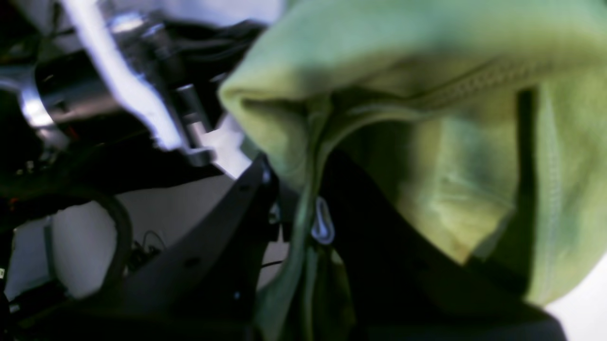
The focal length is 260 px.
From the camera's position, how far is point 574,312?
0.497 feet

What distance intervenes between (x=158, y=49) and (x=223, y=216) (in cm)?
10.6

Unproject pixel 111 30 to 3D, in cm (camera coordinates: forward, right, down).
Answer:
(12.3, -9.2, -6.7)

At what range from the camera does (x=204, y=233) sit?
0.066 m

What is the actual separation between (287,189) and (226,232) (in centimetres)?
3.2

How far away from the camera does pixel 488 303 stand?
0.157ft

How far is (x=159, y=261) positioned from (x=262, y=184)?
0.123 ft

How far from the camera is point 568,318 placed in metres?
0.153

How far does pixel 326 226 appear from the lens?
0.091m

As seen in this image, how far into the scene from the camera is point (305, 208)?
3.63 inches

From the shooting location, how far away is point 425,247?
62 mm

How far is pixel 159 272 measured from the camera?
54mm

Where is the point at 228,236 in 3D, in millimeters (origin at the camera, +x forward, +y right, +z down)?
(64, -19, 16)

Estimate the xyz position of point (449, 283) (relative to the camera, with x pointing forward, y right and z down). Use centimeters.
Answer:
(5.2, 2.9, 2.3)

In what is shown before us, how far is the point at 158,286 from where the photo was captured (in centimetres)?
5.1

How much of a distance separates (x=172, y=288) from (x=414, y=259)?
5.1 cm

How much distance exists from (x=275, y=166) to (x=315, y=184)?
0.052 feet
